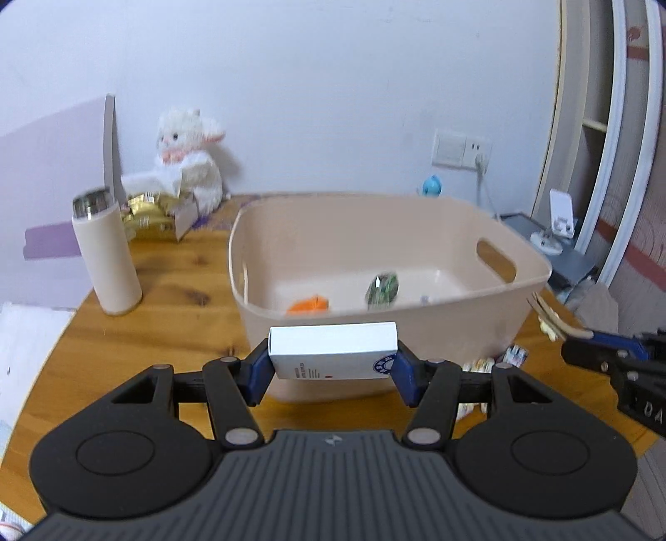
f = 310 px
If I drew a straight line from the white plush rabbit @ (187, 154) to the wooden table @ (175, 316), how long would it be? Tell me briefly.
I'd say 36 centimeters.
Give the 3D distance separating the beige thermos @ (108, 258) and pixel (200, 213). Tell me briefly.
30 centimeters
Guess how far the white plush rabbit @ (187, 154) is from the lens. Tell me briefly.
Approximately 53 centimeters.
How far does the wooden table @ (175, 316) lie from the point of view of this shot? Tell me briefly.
Its depth is about 34 centimeters.
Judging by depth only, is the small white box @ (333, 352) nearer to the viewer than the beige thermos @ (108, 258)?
yes
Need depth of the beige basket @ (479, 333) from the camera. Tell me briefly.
I'd estimate 24 centimeters.
